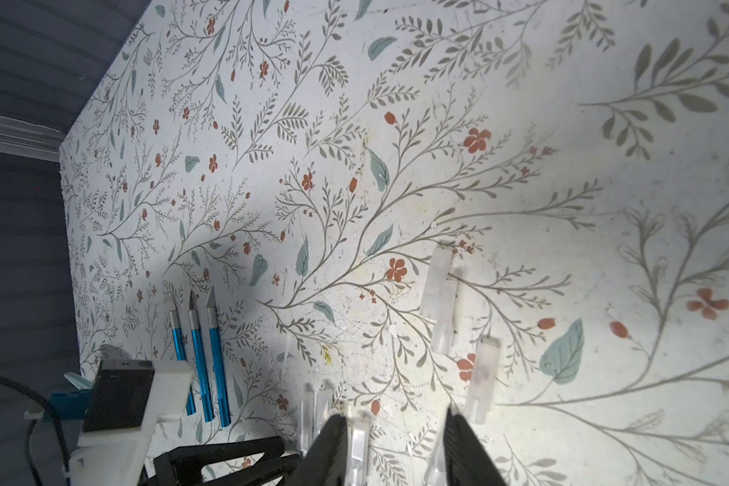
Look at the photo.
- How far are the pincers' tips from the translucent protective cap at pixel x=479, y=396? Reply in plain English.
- From the fingertips, the distance to the translucent protective cap at pixel x=479, y=396 comes to 9 cm.
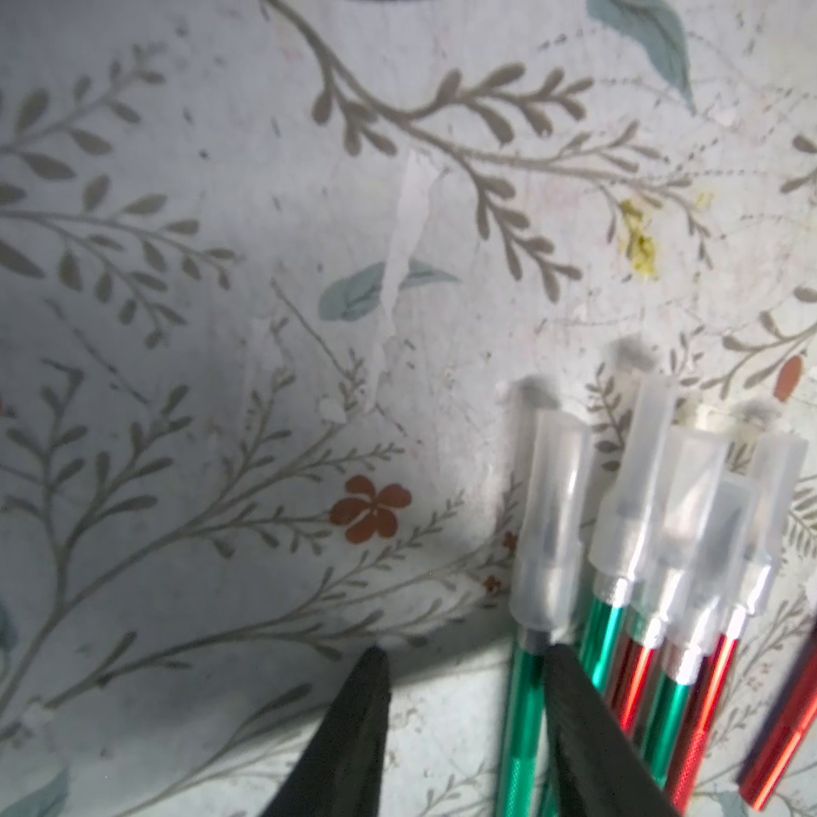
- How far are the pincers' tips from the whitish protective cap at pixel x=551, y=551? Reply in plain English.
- From the fingertips, the distance to the whitish protective cap at pixel x=551, y=551 comes to 3 cm.
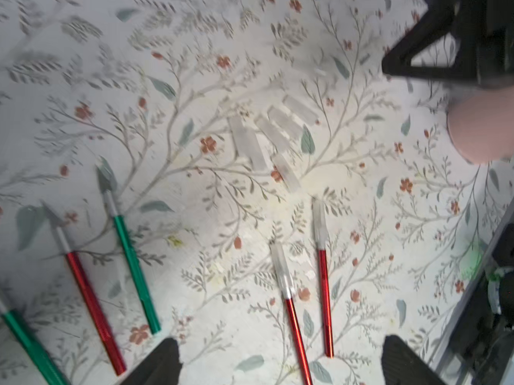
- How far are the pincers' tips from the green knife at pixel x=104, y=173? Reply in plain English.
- From the fingertips, the distance to the green knife at pixel x=104, y=173 comes to 21 cm.
